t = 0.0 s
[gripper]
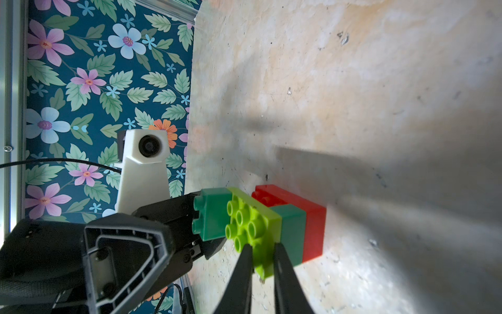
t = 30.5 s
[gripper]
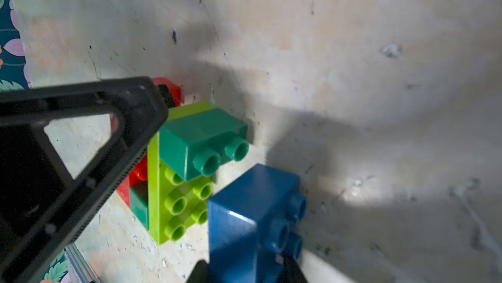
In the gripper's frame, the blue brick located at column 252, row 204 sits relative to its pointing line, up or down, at 3.0 cm up.
